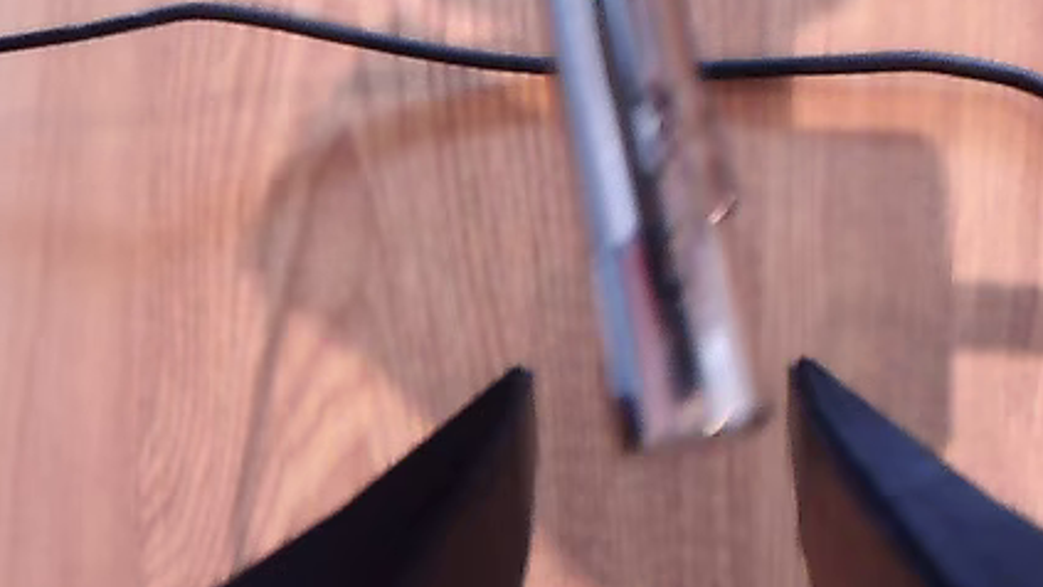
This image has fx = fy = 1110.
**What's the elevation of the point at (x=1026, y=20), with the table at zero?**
0.000 m

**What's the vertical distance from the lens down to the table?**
0.240 m

